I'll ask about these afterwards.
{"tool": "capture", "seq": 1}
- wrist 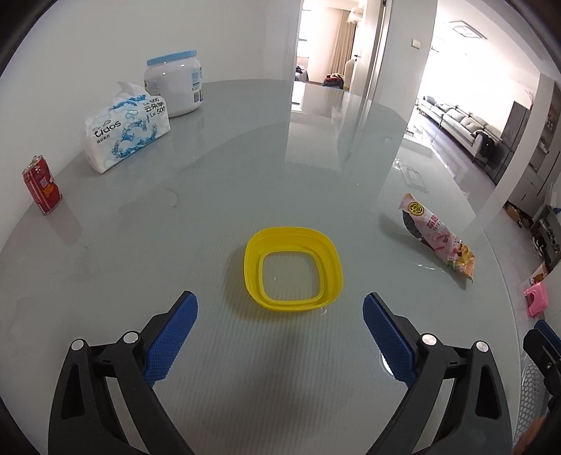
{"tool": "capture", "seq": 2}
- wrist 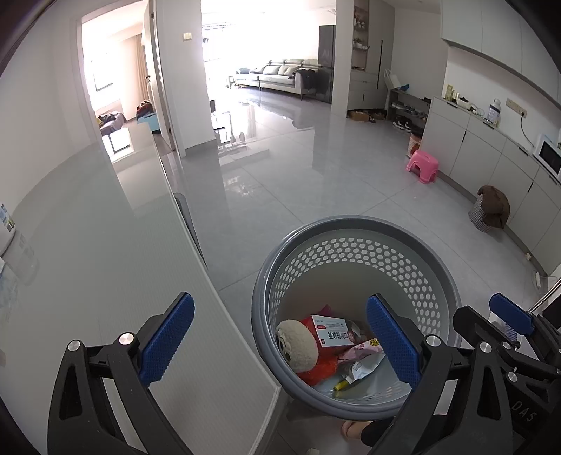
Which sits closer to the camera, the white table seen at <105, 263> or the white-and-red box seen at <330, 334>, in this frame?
the white table
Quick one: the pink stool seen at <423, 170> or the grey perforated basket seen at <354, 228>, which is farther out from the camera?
the pink stool
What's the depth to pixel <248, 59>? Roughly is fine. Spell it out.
four hundred ninety-one centimetres
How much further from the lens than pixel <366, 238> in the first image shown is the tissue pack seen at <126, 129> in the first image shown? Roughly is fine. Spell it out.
five centimetres
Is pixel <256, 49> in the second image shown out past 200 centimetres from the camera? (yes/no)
yes
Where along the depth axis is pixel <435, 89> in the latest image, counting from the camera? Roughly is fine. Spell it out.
two hundred twenty-two centimetres
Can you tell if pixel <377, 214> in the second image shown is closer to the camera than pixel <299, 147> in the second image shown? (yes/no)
yes
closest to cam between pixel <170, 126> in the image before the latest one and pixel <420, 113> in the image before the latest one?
pixel <170, 126> in the image before the latest one
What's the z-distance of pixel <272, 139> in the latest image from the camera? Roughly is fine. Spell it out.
two hundred twenty-eight centimetres
